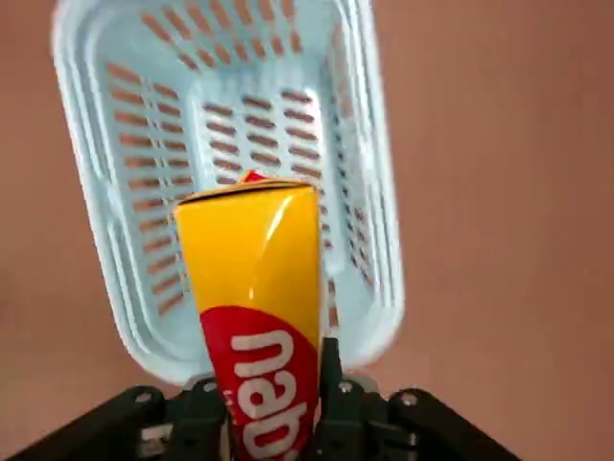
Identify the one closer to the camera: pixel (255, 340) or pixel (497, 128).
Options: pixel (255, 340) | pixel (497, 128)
pixel (255, 340)
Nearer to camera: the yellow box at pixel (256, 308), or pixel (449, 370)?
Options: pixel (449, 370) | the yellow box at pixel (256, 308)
the yellow box at pixel (256, 308)
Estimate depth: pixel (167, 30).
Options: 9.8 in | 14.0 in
14.0 in
